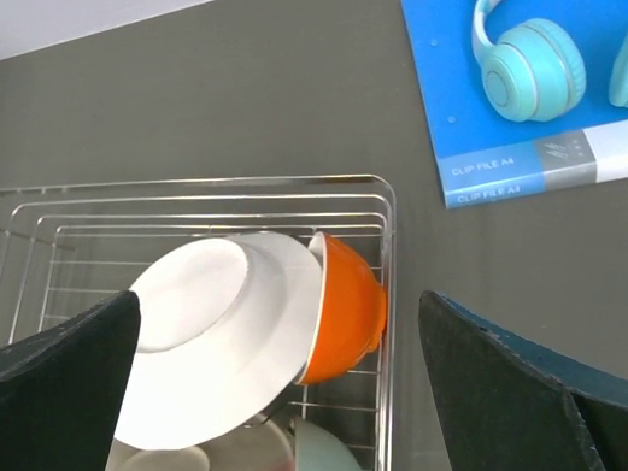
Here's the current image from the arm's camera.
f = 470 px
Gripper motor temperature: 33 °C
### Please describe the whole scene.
A wire rack filled with dishes sits on a dark grey surface, with the gripper's two dark fingers reaching in from the sides. Further back on the right, a pair of headphones lies on a blue clip file.

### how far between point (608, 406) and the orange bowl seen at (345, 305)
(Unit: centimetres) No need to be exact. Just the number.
26

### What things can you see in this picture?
There is a metal wire rack holding white, orange and pale green dishes, a blue clip file, light blue headphones and two dark gripper fingers.

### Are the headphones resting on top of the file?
Yes, the headphones are lying on the file.

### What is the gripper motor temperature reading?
33 °C

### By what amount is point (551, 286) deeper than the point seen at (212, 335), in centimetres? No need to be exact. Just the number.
10

